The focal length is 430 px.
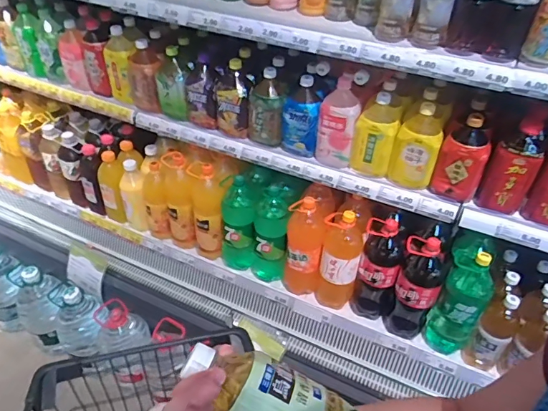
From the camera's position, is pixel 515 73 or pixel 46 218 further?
pixel 46 218

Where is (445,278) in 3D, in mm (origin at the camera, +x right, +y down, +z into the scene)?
(418, 177, 1045)

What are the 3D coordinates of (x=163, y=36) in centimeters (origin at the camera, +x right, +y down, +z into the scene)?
(-30.0, -45.8, 116.8)

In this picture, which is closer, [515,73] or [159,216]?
[515,73]

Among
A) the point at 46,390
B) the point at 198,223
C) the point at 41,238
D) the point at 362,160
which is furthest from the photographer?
the point at 41,238

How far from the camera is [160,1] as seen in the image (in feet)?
3.346

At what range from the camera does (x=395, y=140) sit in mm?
929

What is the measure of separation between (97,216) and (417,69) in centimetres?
114.9

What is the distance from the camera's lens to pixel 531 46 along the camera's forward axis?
0.702m

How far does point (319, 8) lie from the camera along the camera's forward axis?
2.980 ft

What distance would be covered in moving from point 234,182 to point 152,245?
43.5cm

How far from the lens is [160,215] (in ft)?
4.362

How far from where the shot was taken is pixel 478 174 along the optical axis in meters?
0.884

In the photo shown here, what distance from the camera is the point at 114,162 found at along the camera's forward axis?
135.4 cm

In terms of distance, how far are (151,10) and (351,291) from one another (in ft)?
2.853

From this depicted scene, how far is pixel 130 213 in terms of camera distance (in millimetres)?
1408

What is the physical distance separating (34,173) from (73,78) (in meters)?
0.420

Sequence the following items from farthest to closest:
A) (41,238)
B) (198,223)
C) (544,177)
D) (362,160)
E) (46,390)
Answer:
(41,238) → (198,223) → (362,160) → (544,177) → (46,390)

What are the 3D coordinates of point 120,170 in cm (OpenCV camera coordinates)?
(-48.5, -11.2, 136.1)

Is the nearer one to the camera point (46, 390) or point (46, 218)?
point (46, 390)

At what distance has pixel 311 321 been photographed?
4.034 ft

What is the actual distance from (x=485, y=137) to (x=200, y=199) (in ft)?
2.408

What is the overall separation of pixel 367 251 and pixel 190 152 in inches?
24.87
